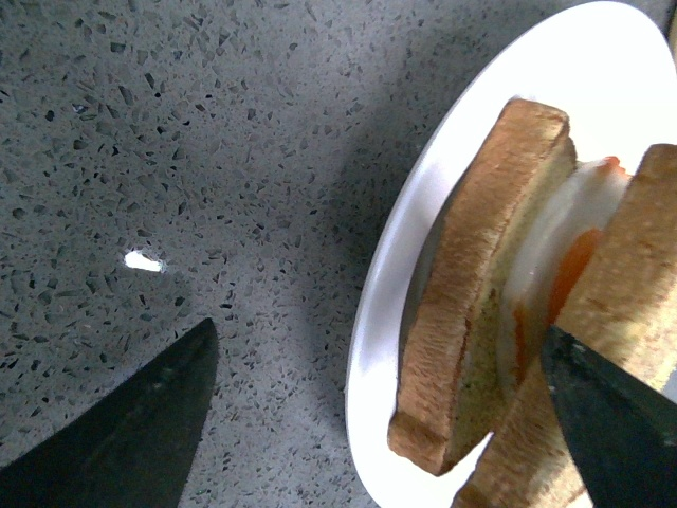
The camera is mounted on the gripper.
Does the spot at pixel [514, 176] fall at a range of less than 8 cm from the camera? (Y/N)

N.

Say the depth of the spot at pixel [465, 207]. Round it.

Estimated at 12 cm.

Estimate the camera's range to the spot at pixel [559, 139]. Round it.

Depth: 11 cm.

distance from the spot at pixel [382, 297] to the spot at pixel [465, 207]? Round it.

4 cm

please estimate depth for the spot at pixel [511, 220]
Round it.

Maybe 11 cm.

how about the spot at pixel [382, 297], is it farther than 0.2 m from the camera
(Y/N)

N.

